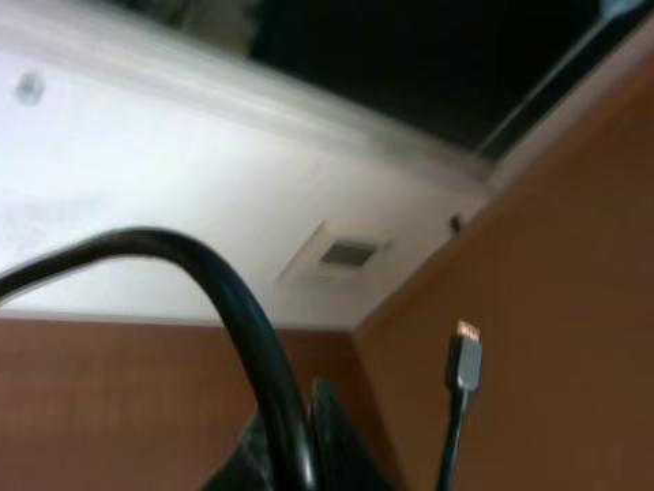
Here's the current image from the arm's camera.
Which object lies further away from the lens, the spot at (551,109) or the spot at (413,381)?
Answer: the spot at (413,381)
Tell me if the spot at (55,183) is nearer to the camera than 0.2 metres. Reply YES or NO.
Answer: NO
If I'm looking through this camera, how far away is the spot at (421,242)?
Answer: 0.690 metres
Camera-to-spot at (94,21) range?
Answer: 0.343 metres
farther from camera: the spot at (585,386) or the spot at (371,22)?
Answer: the spot at (585,386)
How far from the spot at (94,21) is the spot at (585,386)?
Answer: 0.639 metres
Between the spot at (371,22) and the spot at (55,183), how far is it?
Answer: 0.347 metres
